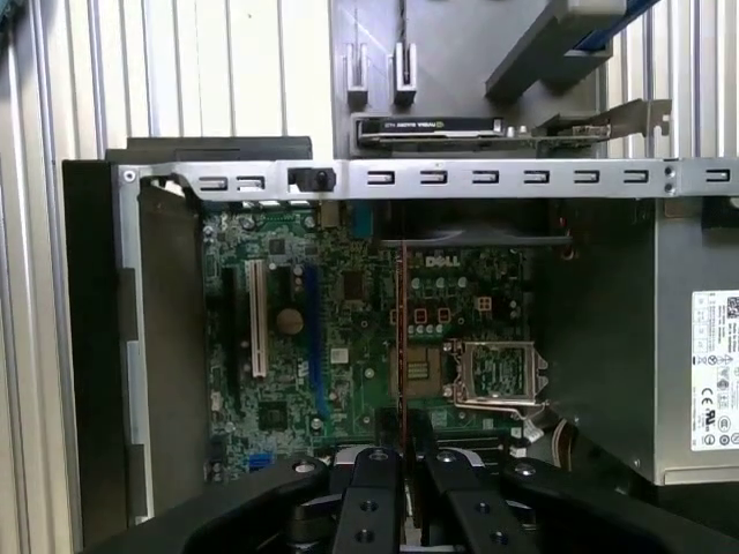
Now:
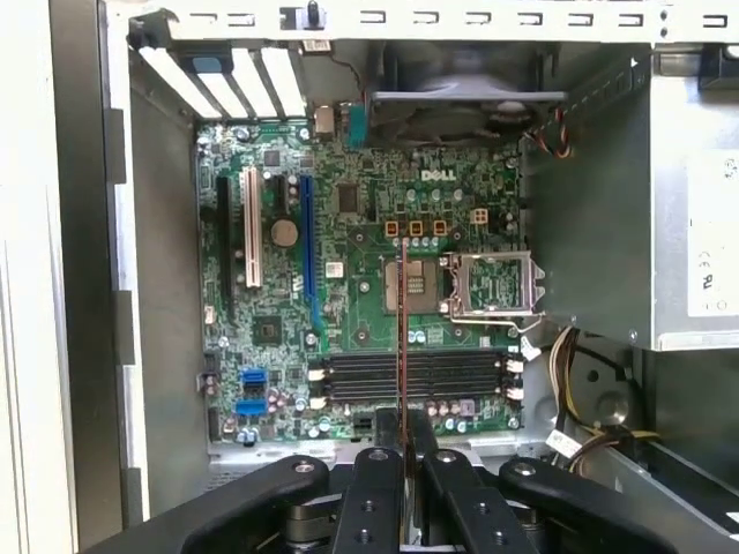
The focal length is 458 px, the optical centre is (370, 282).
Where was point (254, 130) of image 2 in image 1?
[259, 219]
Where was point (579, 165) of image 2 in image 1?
[583, 272]
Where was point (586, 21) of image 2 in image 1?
[592, 178]
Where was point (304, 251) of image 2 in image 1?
[309, 338]
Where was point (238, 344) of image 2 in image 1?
[244, 429]
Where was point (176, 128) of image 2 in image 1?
[182, 224]
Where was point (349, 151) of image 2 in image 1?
[354, 239]
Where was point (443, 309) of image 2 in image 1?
[447, 394]
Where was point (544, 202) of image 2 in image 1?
[547, 293]
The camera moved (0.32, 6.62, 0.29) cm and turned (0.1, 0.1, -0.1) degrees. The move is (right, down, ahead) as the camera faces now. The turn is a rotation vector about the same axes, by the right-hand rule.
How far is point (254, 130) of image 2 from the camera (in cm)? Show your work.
Match in image 1: (259, 219)
Lens distortion: small
Without the rotation = (259, 219) rotated by (-0.1, -0.1, 0.1) degrees = (258, 220)
Shift in y = 220 - 130 = 90 px
Pixels from centre = 220 - 282 = -62 px
Depth = (focal length * move down - pixels from centre * move ahead) / shift = (458 * 6.62 - (-62) * 0.29) / 90 = (3031.96 - (-17.98)) / 90 = 3049.94 / 90 = 33.9 cm
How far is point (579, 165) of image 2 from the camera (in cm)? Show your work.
Match in image 1: (583, 272)
Lens distortion: small
Without the rotation = (583, 272) rotated by (-0.1, -0.1, 0.1) degrees = (582, 273)
Shift in y = 273 - 165 = 108 px
Pixels from centre = 273 - 282 = -9 px
Depth = (focal length * move down - pixels from centre * move ahead) / shift = (458 * 6.62 - (-9) * 0.29) / 108 = (3031.96 - (-2.61)) / 108 = 3034.57 / 108 = 28.1 cm
